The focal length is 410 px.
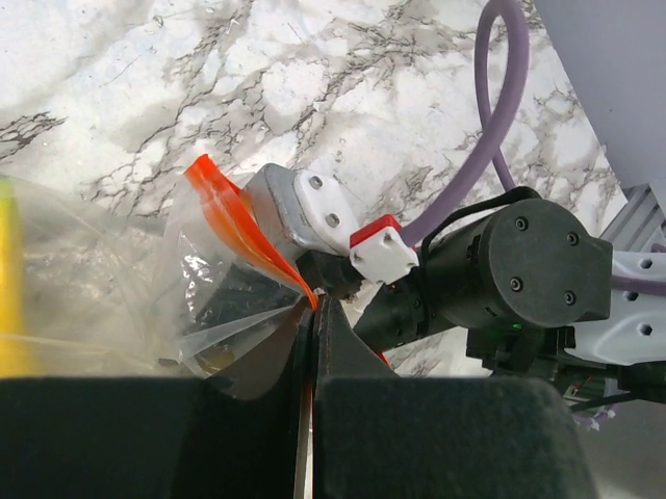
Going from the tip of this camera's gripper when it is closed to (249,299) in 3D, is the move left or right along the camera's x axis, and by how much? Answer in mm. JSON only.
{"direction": "left", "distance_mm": 27}

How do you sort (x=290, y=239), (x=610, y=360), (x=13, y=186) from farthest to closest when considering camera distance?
(x=13, y=186) → (x=610, y=360) → (x=290, y=239)

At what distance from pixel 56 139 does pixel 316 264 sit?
220 millimetres

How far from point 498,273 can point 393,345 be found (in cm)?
9.0

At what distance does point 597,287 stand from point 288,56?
291 mm

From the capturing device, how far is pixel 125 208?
0.272 meters

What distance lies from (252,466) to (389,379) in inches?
1.06

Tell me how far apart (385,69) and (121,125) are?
24.4 cm

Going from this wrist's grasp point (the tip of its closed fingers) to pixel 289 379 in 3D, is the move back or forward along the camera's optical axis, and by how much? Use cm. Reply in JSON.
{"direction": "back", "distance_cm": 7.4}

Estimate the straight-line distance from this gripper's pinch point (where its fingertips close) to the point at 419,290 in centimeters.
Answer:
9.7

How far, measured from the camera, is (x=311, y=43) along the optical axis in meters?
0.356

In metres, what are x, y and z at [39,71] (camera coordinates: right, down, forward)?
(-0.190, -0.117, 0.257)

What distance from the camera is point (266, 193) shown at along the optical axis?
0.494ft

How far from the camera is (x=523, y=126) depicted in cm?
48.3

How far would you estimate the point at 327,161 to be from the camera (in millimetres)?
350

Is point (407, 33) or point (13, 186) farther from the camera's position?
point (407, 33)

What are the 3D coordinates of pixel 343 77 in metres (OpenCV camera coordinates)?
(0.006, -0.161, 0.368)

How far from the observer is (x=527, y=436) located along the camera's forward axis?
0.030 metres

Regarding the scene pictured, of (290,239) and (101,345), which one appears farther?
(101,345)

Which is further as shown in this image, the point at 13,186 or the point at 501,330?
the point at 13,186

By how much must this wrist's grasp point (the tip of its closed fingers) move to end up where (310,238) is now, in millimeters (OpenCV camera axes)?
(-2, -24, -7)

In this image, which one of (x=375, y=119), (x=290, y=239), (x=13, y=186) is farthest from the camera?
(x=375, y=119)

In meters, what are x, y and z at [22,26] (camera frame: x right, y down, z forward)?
(-0.199, -0.144, 0.256)

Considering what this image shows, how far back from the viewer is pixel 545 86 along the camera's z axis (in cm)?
51.3

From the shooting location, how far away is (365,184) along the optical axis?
36.6cm

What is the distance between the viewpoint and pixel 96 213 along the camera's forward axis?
263mm

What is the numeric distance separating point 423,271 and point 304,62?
22.9cm
